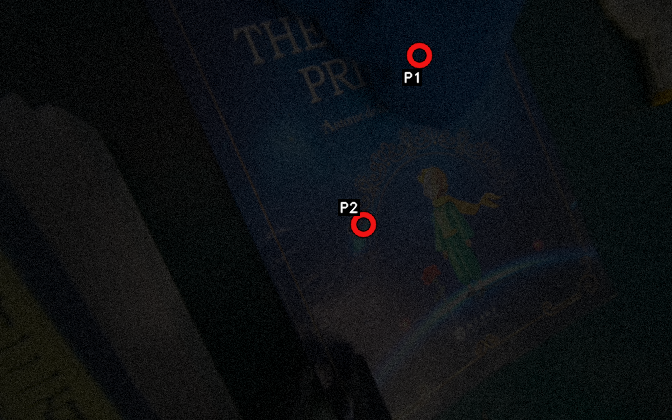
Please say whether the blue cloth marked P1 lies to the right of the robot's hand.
yes

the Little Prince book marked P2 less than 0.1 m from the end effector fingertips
yes

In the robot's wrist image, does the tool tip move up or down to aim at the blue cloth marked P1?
up

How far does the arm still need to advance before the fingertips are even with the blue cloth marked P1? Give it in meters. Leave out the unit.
0.043

